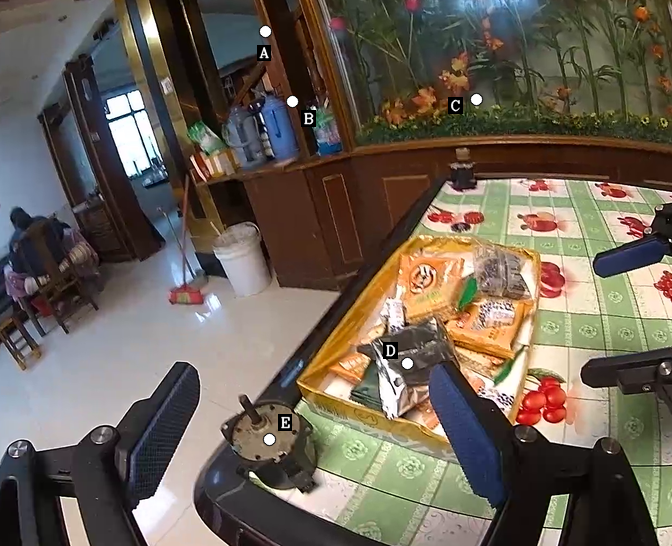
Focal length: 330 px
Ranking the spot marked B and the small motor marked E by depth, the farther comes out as the spot marked B.
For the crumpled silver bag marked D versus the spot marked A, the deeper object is the spot marked A.
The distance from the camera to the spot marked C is 122 cm.
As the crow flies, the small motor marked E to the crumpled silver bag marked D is 12 cm.
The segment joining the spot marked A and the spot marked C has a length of 108 cm.
